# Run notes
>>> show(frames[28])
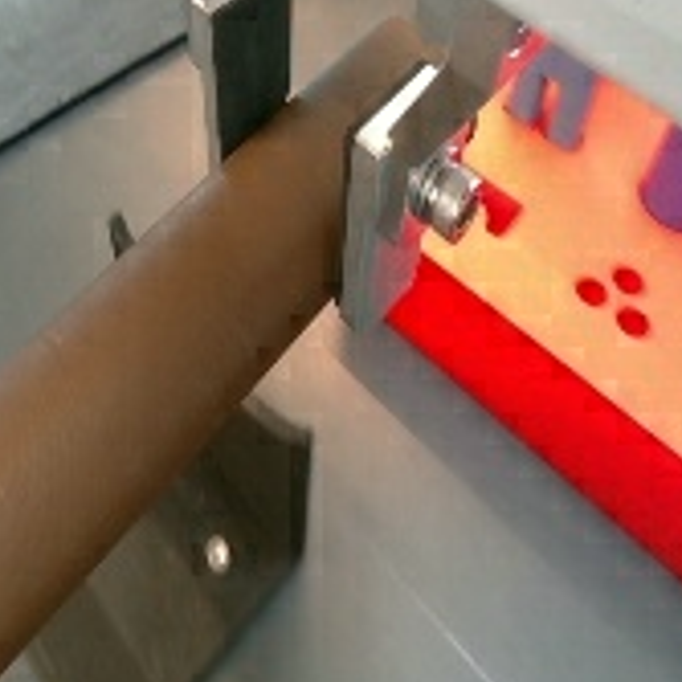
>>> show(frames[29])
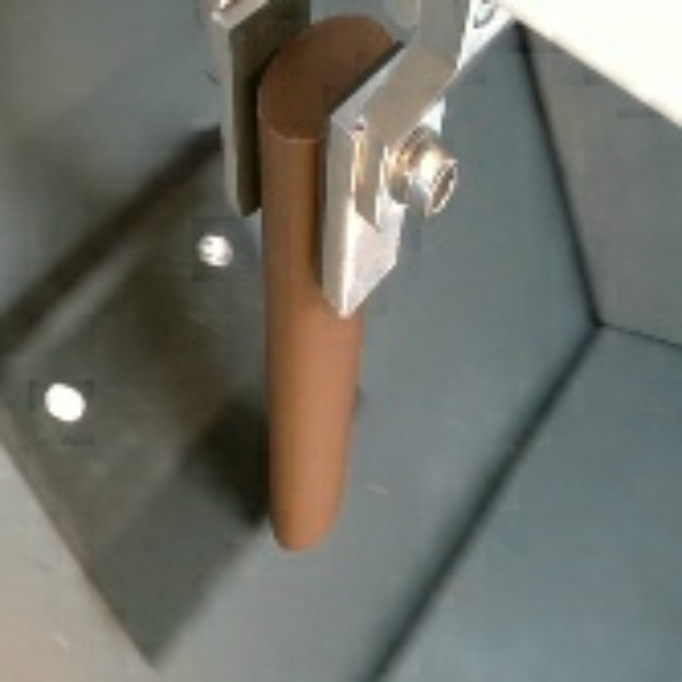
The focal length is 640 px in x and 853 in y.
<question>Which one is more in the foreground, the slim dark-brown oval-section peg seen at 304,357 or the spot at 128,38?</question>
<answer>The closer one is the slim dark-brown oval-section peg seen at 304,357.</answer>
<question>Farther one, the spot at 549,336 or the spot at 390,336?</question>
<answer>I think the spot at 549,336.</answer>
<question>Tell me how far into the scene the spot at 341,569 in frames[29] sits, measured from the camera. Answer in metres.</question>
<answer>0.325 m or so.</answer>
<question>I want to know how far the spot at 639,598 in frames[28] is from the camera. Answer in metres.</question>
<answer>Maybe 0.288 m.</answer>
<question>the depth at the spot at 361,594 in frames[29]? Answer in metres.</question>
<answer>Maybe 0.336 m.</answer>
